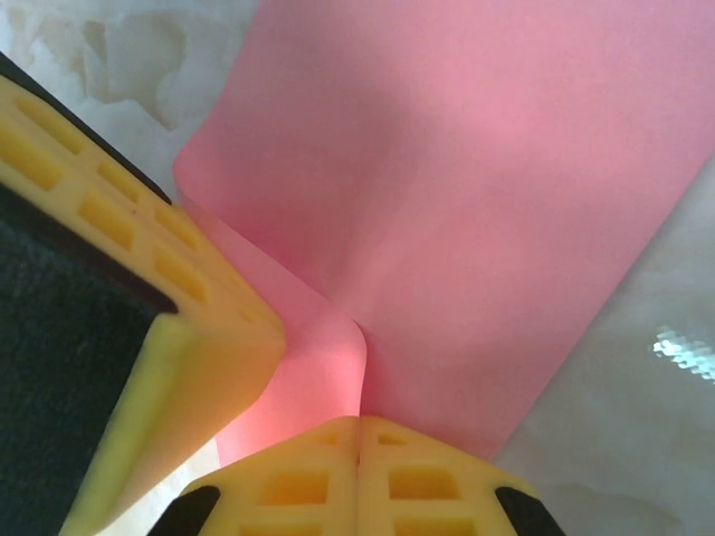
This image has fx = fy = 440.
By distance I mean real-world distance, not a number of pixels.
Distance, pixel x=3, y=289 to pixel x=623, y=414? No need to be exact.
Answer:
They're about 90 millimeters apart.
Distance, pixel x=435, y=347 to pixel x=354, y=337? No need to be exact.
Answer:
They're about 17 millimeters apart.
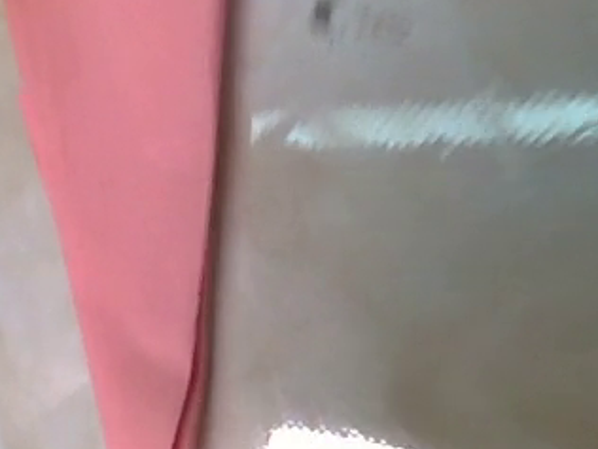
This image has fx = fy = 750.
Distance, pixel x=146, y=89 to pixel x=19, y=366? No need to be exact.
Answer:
They're about 64 millimeters apart.
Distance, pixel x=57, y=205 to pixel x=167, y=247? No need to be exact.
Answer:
They're about 25 millimeters apart.
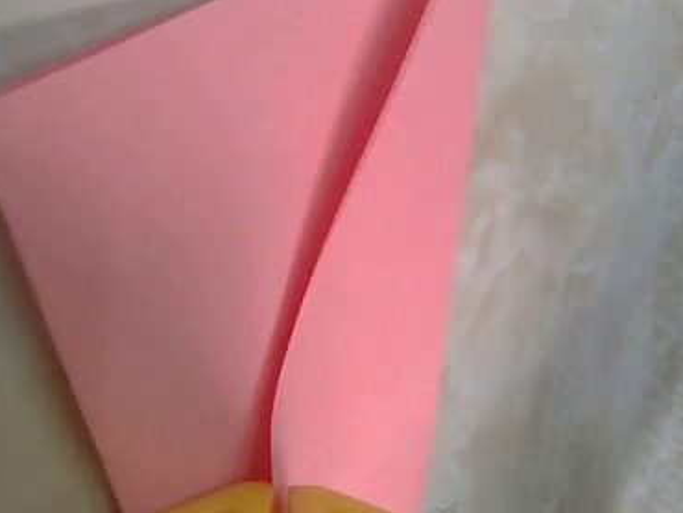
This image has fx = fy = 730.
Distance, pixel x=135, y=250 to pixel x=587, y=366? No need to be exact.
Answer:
They're about 154 millimeters apart.
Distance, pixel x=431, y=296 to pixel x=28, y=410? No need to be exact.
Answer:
They're about 69 millimeters apart.
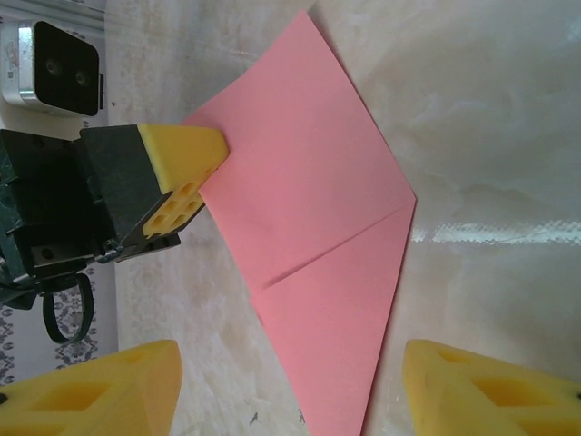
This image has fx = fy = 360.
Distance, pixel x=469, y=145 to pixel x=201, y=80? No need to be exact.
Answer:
They're about 231 millimeters apart.
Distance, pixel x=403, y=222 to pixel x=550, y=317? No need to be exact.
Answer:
They're about 50 millimeters apart.
